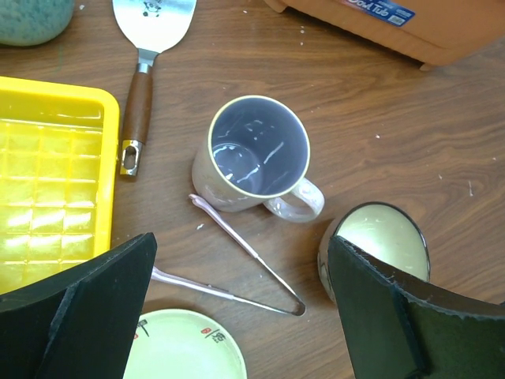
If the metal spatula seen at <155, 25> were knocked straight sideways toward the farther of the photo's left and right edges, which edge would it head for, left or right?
right
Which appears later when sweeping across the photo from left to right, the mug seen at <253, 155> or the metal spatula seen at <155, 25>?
the mug
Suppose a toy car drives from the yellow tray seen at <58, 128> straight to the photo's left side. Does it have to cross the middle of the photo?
no
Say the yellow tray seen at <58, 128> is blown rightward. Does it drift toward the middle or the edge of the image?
the middle
